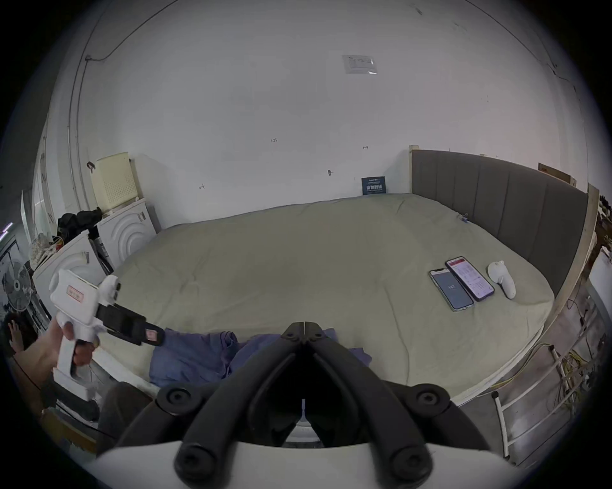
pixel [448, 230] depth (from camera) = 54.9 centimetres
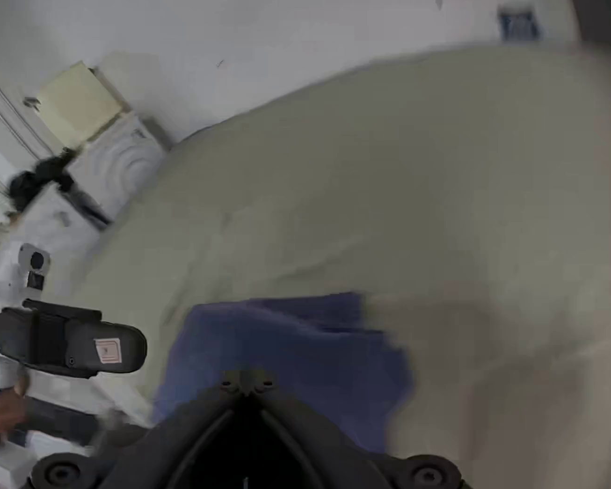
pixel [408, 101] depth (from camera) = 39.1 centimetres
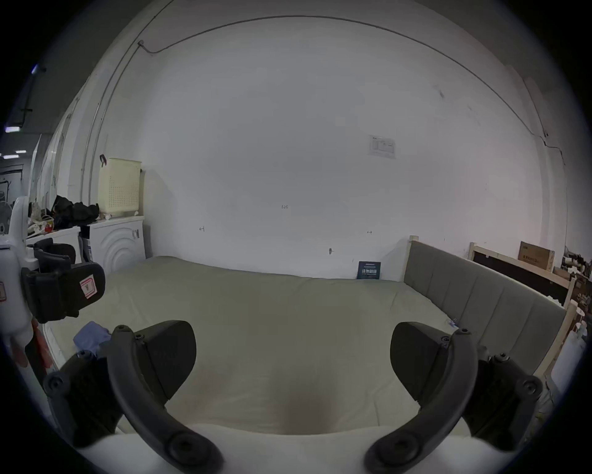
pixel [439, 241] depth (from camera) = 115.1 centimetres
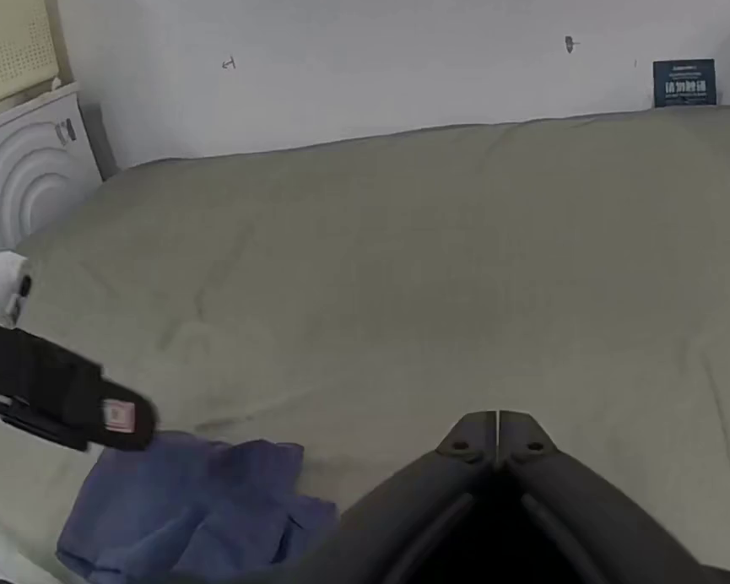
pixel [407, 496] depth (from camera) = 8.2 centimetres
